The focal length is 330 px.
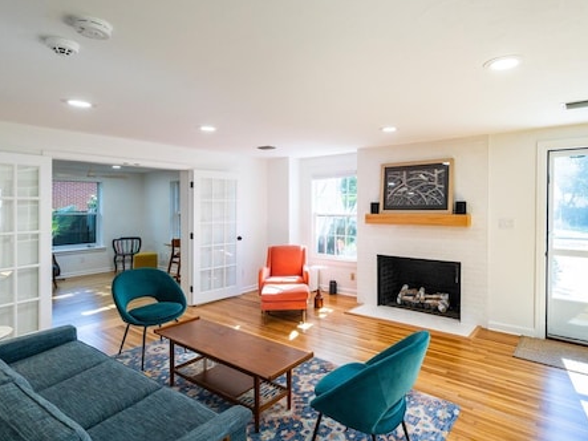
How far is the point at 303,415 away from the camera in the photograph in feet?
7.87

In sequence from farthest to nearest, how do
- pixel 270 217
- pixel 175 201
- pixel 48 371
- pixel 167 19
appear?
pixel 175 201 → pixel 270 217 → pixel 48 371 → pixel 167 19

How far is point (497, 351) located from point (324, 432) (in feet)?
6.87

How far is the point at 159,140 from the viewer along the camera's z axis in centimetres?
451

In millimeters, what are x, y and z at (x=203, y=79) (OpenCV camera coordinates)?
(-572, -932, 2262)

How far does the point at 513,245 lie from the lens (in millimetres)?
3536

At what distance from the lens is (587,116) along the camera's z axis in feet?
9.03

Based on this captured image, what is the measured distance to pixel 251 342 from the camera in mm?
2743

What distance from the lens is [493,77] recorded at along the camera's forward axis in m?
1.99

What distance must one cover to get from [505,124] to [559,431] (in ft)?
8.76

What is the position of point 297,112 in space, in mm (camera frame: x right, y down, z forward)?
(57, -967, 2959)

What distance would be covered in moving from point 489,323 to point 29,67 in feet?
15.5

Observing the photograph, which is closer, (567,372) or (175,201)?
(567,372)

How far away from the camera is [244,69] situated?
2.07 meters

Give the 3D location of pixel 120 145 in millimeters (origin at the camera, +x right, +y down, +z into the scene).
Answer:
(-2137, -951, 4483)

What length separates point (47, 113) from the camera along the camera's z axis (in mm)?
3299

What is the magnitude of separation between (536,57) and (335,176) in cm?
391

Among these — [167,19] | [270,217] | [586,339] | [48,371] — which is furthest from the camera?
[270,217]

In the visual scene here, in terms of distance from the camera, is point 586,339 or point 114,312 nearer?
point 586,339

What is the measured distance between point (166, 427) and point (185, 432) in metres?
0.11

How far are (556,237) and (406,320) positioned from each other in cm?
197

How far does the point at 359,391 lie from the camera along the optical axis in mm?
1528
